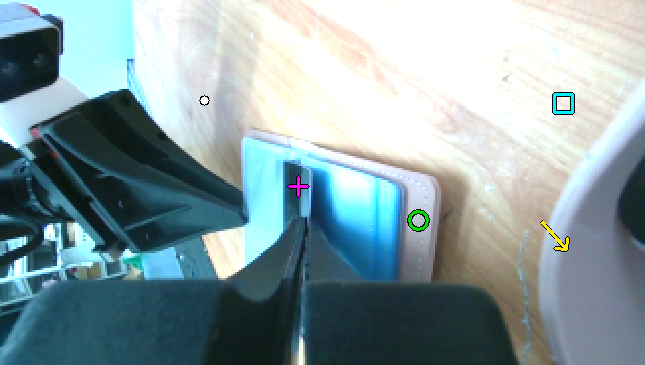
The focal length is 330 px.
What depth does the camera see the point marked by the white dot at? 30.0 centimetres
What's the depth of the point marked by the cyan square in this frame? 7.9 centimetres
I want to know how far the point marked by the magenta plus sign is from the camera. 17.0 centimetres
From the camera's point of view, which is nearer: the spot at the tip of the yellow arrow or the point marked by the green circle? the spot at the tip of the yellow arrow
